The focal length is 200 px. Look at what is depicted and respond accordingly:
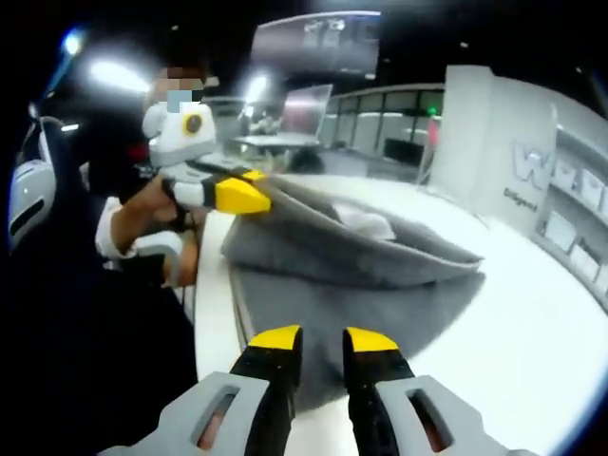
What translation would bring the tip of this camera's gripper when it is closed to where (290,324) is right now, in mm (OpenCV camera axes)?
(-33, 17, 28)

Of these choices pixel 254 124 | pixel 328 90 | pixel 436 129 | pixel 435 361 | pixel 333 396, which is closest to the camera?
pixel 333 396

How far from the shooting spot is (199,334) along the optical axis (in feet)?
0.433

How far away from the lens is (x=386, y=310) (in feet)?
0.596

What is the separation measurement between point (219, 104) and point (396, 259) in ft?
17.312

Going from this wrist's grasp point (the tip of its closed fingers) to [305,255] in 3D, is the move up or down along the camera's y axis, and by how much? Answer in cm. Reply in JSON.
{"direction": "up", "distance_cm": 3.8}

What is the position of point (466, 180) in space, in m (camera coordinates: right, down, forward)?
(1.930, -0.731, 1.984)

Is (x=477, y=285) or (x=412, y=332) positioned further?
(x=477, y=285)

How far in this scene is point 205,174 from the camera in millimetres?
163

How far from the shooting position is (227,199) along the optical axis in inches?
5.91

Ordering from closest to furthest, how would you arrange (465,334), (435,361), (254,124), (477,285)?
(435,361) < (465,334) < (477,285) < (254,124)

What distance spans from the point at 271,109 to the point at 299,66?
4.092 m

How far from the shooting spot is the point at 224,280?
197mm

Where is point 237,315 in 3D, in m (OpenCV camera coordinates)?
(-0.069, 0.070, 0.159)

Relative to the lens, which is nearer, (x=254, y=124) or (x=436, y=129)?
(x=436, y=129)

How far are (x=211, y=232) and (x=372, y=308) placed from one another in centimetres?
25.2

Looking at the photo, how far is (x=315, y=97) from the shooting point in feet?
2.178

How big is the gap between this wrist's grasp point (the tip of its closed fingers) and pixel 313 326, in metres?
0.039

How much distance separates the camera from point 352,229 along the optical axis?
6.27 inches

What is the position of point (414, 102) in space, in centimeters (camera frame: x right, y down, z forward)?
(188.4, -259.0, 289.0)

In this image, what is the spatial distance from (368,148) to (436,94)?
6.818ft

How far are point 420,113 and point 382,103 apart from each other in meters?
1.043

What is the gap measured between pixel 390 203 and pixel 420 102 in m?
3.742

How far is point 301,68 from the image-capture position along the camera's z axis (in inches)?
24.12

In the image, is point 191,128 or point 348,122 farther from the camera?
point 348,122

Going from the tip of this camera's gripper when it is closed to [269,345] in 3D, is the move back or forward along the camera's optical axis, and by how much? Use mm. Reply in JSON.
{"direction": "back", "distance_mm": 43}

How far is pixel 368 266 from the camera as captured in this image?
0.617 feet
